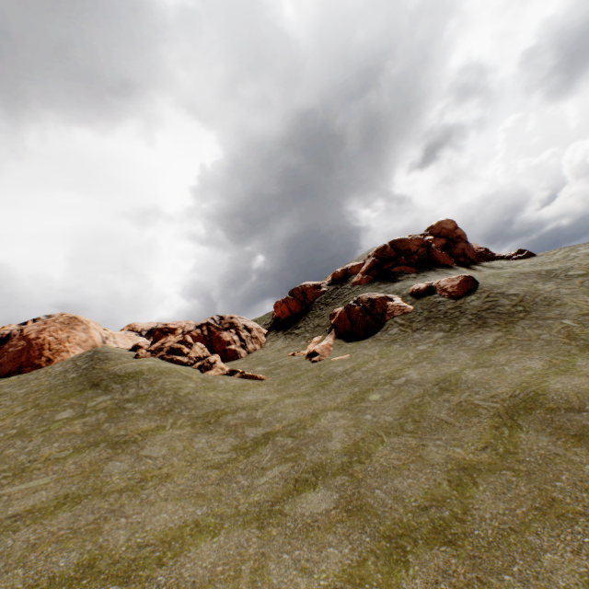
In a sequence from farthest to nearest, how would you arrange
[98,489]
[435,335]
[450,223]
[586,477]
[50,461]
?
[450,223], [435,335], [50,461], [98,489], [586,477]

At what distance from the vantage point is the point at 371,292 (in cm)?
3022

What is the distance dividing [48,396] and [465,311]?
27.1 metres

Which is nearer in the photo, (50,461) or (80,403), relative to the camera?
(50,461)

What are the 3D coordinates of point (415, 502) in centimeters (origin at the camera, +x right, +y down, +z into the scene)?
(318, 544, 773)

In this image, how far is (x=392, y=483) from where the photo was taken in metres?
8.52

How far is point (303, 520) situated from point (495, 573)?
429cm

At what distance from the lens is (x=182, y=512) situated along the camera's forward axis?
833cm

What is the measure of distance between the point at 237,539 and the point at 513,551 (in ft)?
20.0

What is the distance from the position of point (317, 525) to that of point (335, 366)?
1272 centimetres

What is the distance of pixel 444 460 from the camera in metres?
9.04

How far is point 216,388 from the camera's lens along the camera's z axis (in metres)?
17.8

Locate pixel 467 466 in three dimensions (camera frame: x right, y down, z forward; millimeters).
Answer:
(5035, 5009, 8594)

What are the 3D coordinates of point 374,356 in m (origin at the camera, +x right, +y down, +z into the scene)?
(5.43, 4.24, 20.08)

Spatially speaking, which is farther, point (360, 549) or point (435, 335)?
point (435, 335)

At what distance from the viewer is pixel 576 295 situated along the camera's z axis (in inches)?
712

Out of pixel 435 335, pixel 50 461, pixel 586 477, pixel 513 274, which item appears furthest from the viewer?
pixel 513 274

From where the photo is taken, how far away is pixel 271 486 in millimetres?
9305

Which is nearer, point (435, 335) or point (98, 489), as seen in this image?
point (98, 489)

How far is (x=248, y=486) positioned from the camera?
9.38 m

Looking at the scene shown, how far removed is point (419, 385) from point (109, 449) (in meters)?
13.5

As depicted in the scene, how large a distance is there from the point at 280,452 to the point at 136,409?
8.34 m

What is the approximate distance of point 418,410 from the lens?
12.0 meters
